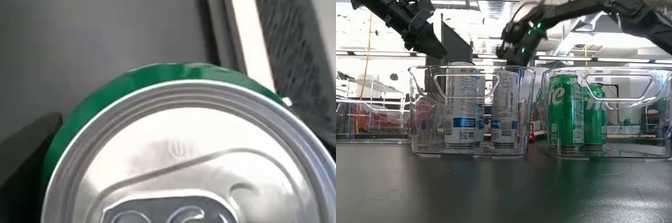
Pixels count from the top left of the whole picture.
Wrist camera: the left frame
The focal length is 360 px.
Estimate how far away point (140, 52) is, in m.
0.291
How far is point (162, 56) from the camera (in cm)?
29.2
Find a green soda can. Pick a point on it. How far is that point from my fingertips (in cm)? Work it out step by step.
Where the fingertips would meet: pixel (163, 128), depth ≈ 10.9 cm
Green soda can: pixel (195, 176), depth ≈ 6.7 cm
Forward = object depth - fingertip depth = 6.7 - 10.9 = -4.2 cm
Right of the fingertips ≈ 0.2 cm
Down from the fingertips ≈ 0.2 cm
Straight-line distance = √(forward² + right² + down²) = √((-4.2)² + 0.2² + 0.2²) = 4.2 cm
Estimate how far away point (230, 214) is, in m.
0.066
